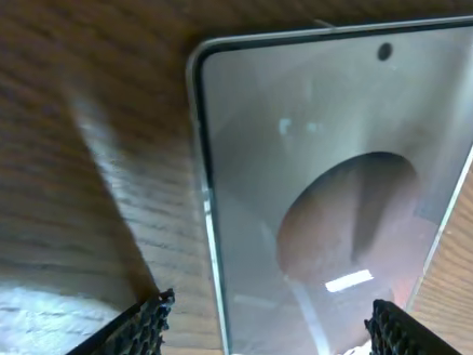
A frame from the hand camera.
To point the jaws dead-on at the phone, how much should they move horizontally and vertically in the end effector's frame? (in inches) Roughly is fine.
=> You'd go 1 inch to the right and 2 inches up.
I want to know how far the phone is from the camera. (in inches) Roughly is fine.
=> Looks like 3 inches.
